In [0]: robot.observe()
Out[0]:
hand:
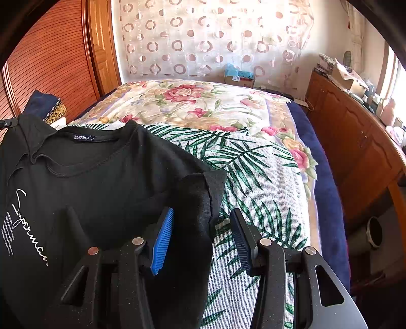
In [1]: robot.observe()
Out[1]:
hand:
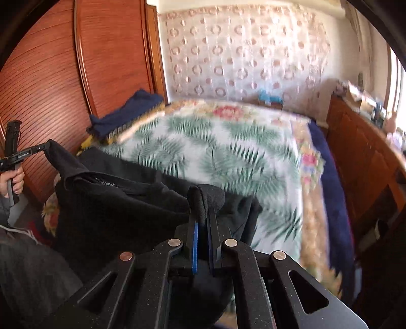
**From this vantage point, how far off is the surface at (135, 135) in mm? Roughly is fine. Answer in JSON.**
{"answer_mm": 433}

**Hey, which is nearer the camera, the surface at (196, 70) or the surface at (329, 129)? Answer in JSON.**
{"answer": "surface at (329, 129)"}

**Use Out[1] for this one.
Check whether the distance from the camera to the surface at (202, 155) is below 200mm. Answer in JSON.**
{"answer": false}

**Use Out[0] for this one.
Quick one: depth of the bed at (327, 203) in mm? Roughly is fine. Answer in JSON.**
{"answer_mm": 394}

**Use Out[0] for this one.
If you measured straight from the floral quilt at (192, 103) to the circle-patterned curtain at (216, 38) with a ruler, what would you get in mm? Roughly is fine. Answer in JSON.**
{"answer_mm": 1146}

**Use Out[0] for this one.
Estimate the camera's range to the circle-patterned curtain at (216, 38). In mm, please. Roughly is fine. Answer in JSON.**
{"answer_mm": 1215}

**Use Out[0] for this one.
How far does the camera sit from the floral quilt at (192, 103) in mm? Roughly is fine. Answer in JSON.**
{"answer_mm": 784}

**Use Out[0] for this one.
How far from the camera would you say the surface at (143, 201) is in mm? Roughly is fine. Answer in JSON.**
{"answer_mm": 136}

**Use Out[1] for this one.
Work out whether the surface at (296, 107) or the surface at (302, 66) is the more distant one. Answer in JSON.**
{"answer": "surface at (296, 107)"}

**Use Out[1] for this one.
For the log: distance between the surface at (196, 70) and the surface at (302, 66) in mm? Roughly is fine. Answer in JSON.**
{"answer_mm": 1424}

